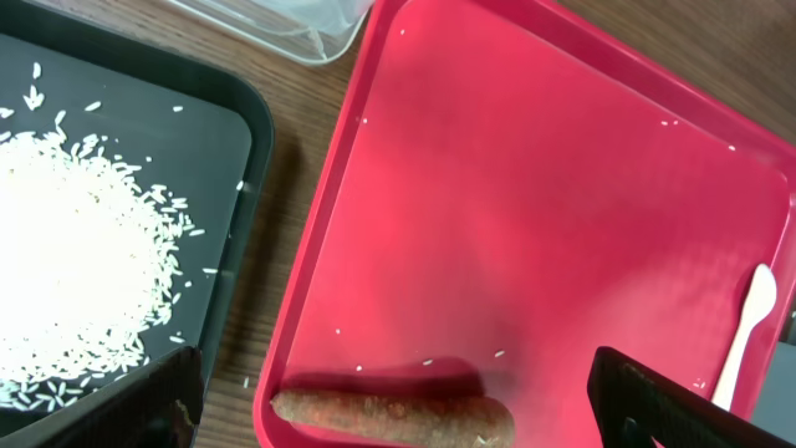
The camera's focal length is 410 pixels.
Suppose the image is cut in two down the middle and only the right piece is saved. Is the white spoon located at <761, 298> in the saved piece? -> Yes.
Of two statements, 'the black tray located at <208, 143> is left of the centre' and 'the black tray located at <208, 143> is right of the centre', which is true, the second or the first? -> The first.
